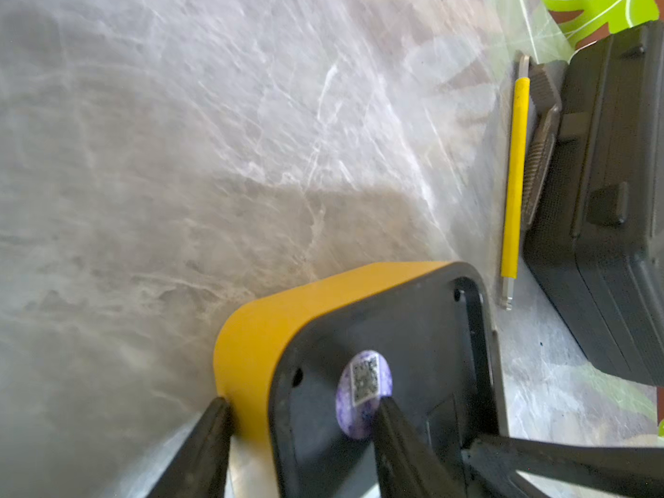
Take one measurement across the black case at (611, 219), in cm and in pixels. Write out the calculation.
Physical size ≈ 27.9 cm
Edges: (609, 373), (615, 34)
Apparent size = √((615 − 609)² + (373 − 34)²) = 339 px
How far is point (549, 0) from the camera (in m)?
0.322
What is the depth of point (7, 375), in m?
0.078
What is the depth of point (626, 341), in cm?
24.1
